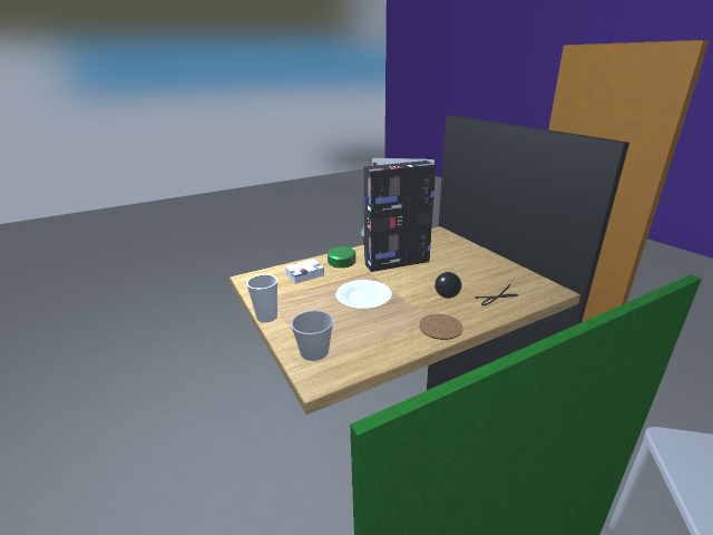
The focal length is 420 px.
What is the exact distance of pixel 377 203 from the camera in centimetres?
111.1

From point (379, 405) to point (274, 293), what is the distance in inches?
48.02

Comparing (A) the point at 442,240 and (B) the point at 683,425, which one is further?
(B) the point at 683,425

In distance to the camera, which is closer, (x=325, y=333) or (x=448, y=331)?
(x=325, y=333)

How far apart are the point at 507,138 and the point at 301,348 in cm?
80.0

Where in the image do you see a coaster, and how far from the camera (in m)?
(440, 327), 0.942 m

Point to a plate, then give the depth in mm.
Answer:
(363,293), 1081 mm

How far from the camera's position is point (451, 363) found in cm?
164.2

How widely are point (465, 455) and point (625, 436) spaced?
58.0 centimetres

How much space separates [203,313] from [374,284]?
1.942 meters

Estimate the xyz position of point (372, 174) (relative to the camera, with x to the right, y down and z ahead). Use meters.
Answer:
(0.041, -0.238, 1.072)

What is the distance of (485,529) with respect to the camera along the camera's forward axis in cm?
80.1

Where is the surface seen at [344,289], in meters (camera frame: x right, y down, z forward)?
(-0.030, 0.056, 1.089)

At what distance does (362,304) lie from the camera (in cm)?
103.3

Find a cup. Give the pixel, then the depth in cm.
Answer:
(264, 297), 94.0 cm

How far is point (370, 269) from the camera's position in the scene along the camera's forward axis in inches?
47.14

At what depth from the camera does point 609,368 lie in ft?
2.587

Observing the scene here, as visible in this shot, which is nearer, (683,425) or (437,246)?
(437,246)

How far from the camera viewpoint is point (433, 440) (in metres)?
0.592

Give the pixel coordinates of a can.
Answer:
[341, 256]

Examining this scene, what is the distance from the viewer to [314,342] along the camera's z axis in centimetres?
82.2
